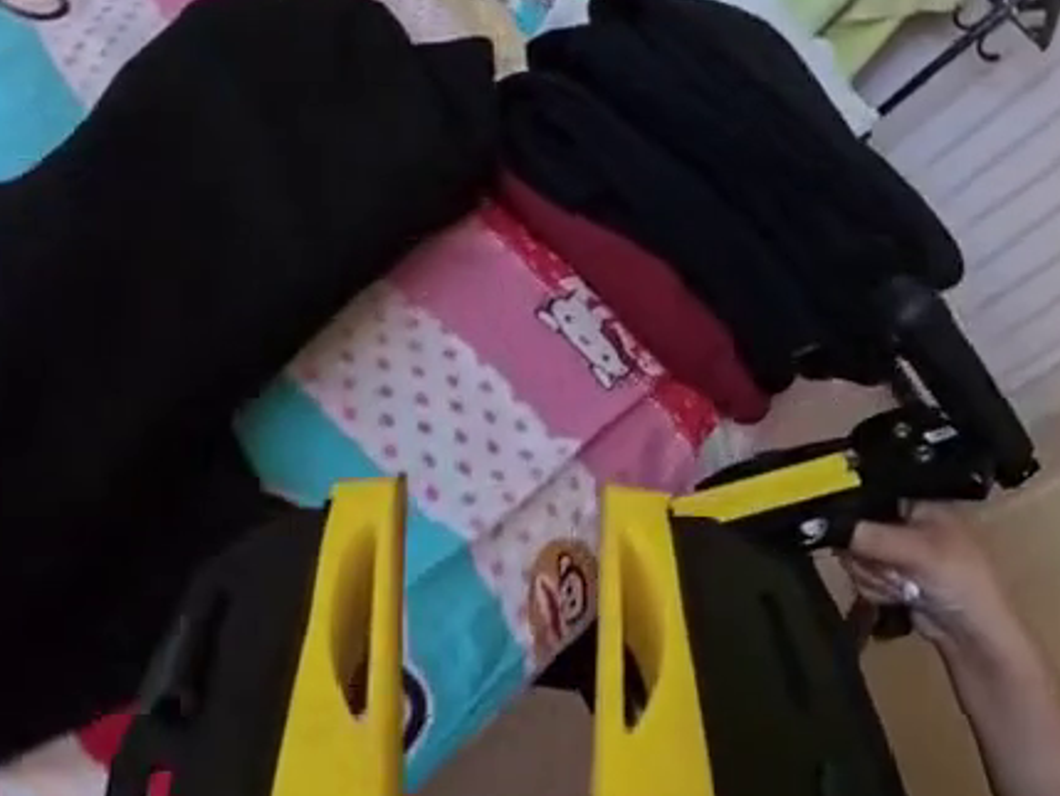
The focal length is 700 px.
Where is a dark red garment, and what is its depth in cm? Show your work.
Location: (665, 317)
Endpoints: (557, 206), (762, 413)
Size in pixels = √((762 - 557)² + (413 - 206)²) = 291 px
True size ≈ 25.6 cm
Distance = focal length × true size / size in pixels = 700 × 25.6 / 291 = 61.6 cm
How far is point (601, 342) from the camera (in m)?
0.546
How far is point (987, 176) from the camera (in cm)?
196.5
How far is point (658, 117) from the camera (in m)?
0.514
